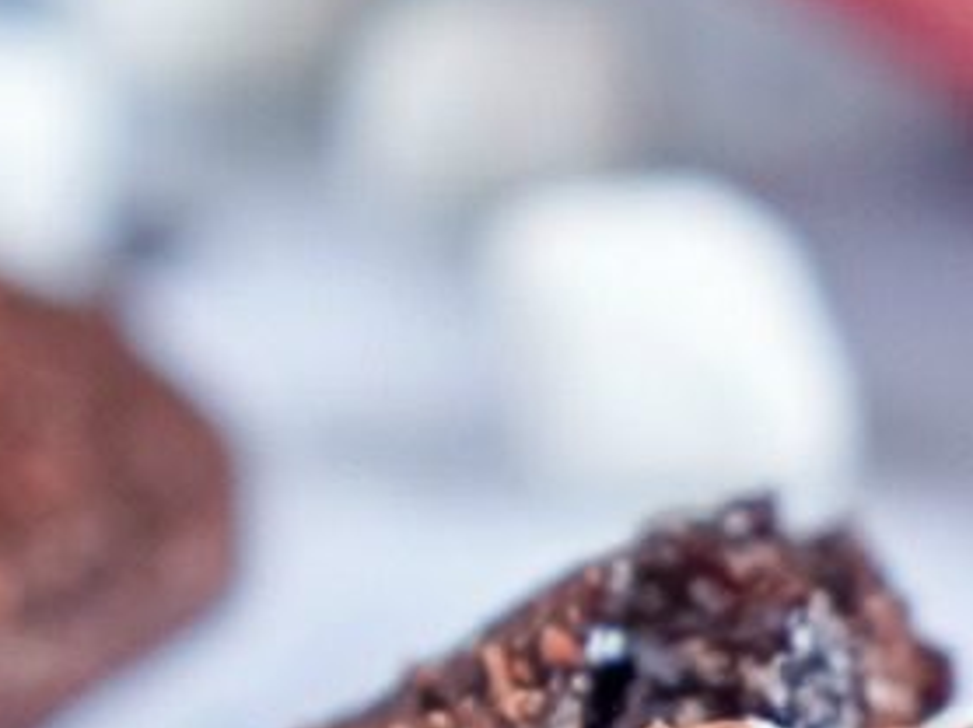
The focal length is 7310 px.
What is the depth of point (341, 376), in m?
0.309
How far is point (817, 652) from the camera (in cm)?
24.2
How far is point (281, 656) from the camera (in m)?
0.284
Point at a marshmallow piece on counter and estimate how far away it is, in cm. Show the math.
Pixel: (666, 348)
Opposite edges: (488, 229), (855, 470)
Size in the image = sqrt((855 - 488)^2 + (470 - 229)^2) = 439 px
Physical size: about 1.8 cm
Distance = focal length * physical size / size in the image = 7310 * 1.8 / 439 = 30.0 cm
